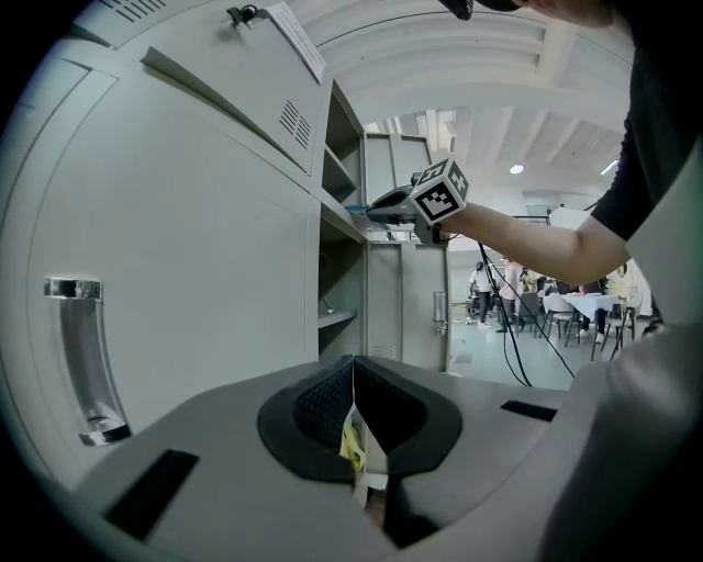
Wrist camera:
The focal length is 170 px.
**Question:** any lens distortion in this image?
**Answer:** Yes, strong fisheye with dark corners

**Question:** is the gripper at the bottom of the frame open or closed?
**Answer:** Mostly closed, fingertips together

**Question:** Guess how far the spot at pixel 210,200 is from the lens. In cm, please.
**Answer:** 10.8 cm.

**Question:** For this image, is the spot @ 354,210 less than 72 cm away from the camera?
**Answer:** Yes.

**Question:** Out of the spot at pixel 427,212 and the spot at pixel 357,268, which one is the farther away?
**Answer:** The spot at pixel 357,268.

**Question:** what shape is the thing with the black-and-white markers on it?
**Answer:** A cube

